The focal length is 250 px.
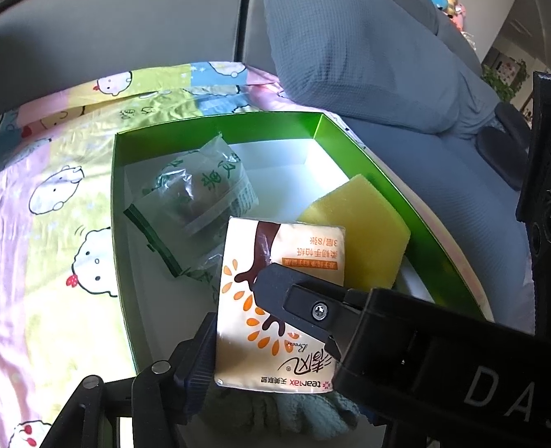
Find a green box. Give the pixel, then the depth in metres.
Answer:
(362, 157), 0.212 metres

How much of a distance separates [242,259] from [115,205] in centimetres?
8.2

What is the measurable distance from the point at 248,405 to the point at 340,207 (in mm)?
122

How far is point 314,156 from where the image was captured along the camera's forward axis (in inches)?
10.79

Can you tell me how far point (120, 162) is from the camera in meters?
0.17

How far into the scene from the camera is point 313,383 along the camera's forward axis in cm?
8.8

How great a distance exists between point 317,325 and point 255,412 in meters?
0.08

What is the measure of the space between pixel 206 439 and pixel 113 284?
0.13 meters

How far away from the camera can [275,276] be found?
0.09 m

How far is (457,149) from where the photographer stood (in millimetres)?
707

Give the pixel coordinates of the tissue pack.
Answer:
[241, 339]

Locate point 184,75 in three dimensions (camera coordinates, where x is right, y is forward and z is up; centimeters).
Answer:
(-17.4, 41.2, 29.3)

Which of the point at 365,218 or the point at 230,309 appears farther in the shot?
the point at 365,218

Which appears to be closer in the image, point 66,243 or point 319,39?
point 66,243

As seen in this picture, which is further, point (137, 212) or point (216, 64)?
point (216, 64)

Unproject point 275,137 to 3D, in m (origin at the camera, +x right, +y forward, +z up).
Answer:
(0.000, 0.245, 0.087)

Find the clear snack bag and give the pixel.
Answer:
[197,190]

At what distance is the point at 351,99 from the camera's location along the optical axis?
43.2 cm

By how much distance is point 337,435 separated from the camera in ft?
0.34

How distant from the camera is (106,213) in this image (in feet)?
0.65
